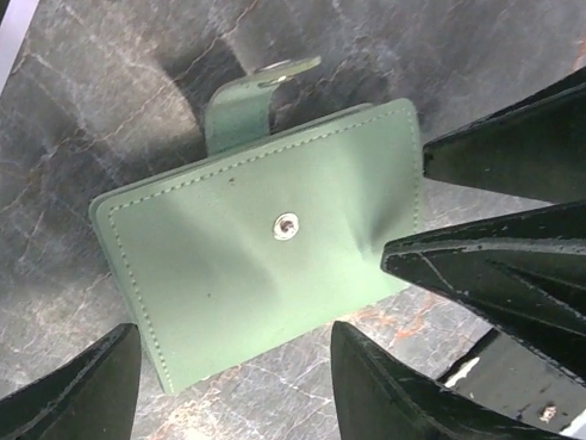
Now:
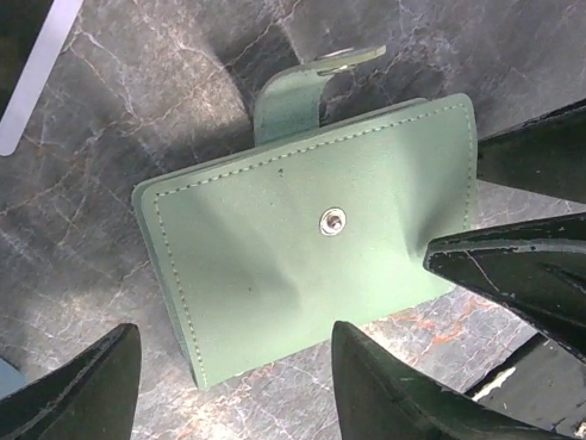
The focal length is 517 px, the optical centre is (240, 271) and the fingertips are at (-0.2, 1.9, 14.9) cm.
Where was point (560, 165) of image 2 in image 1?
[506, 163]
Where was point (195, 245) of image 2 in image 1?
[153, 255]
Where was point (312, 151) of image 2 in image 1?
[262, 160]
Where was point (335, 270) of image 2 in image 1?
[291, 273]
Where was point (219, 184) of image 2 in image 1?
[173, 195]
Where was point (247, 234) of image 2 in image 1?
[203, 242]
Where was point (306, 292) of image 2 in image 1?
[265, 296]
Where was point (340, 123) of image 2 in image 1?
[289, 131]
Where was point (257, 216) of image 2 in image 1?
[212, 224]
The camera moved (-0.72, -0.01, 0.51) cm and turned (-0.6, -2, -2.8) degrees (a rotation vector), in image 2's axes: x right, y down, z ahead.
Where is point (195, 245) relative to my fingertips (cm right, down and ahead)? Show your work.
In image 1: (153, 255)
Lens distortion: small
With the camera's turn undone = (153, 255) rotated by (0.6, 2, 2.8) degrees = (172, 246)
Shift in x = 172 − 195 = -23 px
Pixels from centre = 172 − 240 = -68 px
Depth = (focal length × move right − pixels from centre × move ahead) / shift = (517 × (-0.72) − (-68) × 0.51) / (-23) = (-372.24 − (-34.68)) / (-23) = -337.56 / (-23) = 14.7 cm
Right of the camera = (x − centre x) × depth / focal length = (195 − 240) × 14.7 / 517 = -1.3 cm
Down from the camera = (y − centre y) × depth / focal length = (245 − 271) × 14.7 / 517 = -0.7 cm
Offset = (right, down, depth) − fingertips = (-1.3, -0.7, 14.7) − (-0.2, 1.9, 14.9) = (-1.1, -2.6, -0.2) cm
If I closed now, would that point be between the fingertips? no
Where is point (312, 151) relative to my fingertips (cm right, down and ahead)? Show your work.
In image 1: (262, 160)
Lens distortion: small
With the camera's turn undone = (262, 160) rotated by (0.6, 2, 2.8) degrees = (286, 156)
Shift in x = 286 − 312 = -26 px
Pixels from centre = 286 − 240 = 46 px
Depth = (focal length × move right − pixels from centre × move ahead) / shift = (517 × (-0.72) − 46 × 0.51) / (-26) = (-372.24 − 23.46) / (-26) = -395.7 / (-26) = 15.2 cm
Right of the camera = (x − centre x) × depth / focal length = (312 − 240) × 15.2 / 517 = 2.1 cm
Down from the camera = (y − centre y) × depth / focal length = (151 − 271) × 15.2 / 517 = -3.5 cm
Offset = (right, down, depth) − fingertips = (2.1, -3.5, 15.2) − (-0.2, 1.9, 14.9) = (2.3, -5.4, 0.3) cm
If I closed now, would that point be between the fingertips? no
